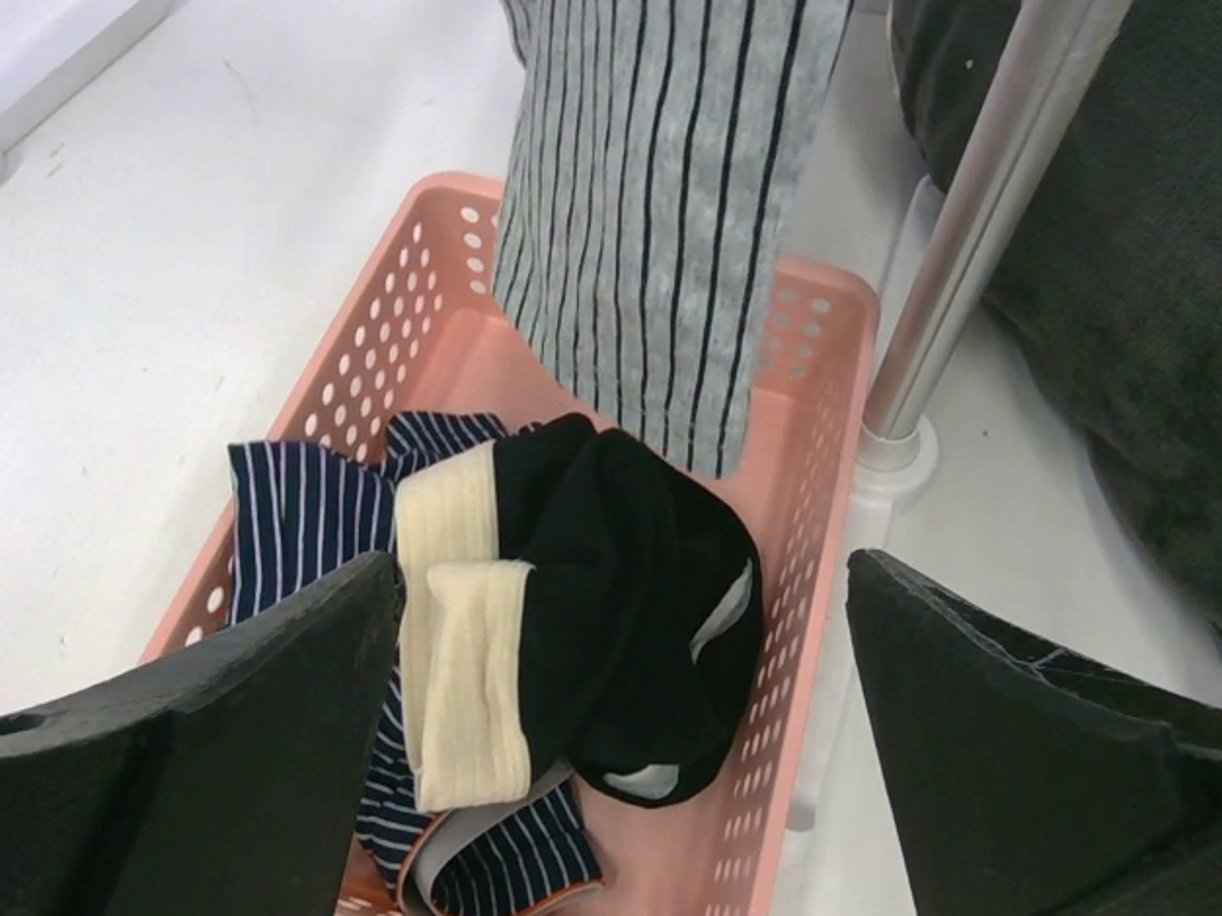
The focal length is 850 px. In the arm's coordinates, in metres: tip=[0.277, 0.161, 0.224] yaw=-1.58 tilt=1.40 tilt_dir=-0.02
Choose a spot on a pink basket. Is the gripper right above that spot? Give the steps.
Pink basket: pixel (423, 349)
Spot straight below the gripper: (604, 736)
Gap right in the image ≈ -0.090 m
Gap up in the image ≈ 0.194 m
Image right, in the arm's axes = (cos(yaw), sin(yaw)) = (cos(-1.58), sin(-1.58)) = (-0.009, -1.000)
Image up, in the arm's axes = (-sin(yaw), cos(yaw)) = (1.000, -0.009)
Move = gap right × image right + gap up × image up = -0.090 × (-0.009, -1.000) + 0.194 × (1.000, -0.009) = (0.195, 0.088) m
Goal = tip + move = (0.277, 0.161) + (0.195, 0.088) = (0.472, 0.249) m
Length of the move = √(0.195² + 0.088²) = 0.214 m
Lined up (within 0.02 m)? 0.214 ≥ 0.02, so no
